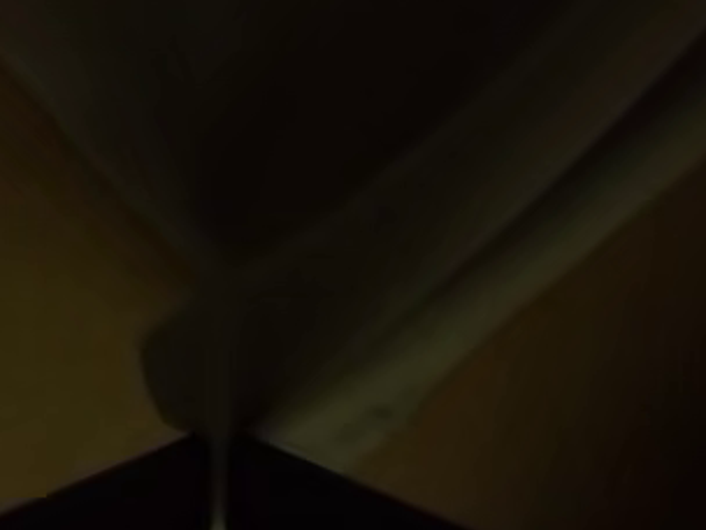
Question: What depth would a depth sensor at the camera report for the shirt at pixel (551,142)?
A. 3.5 cm
B. 6.7 cm
C. 12.9 cm
Answer: C.

Question: Estimate the camera's range to point (481,215).
A. 34.2 cm
B. 21.0 cm
C. 12.9 cm
Answer: C.

Question: Give me the depth of point (409,173).
A. 6.7 cm
B. 25.2 cm
C. 13.0 cm
D. 49.0 cm
Answer: C.

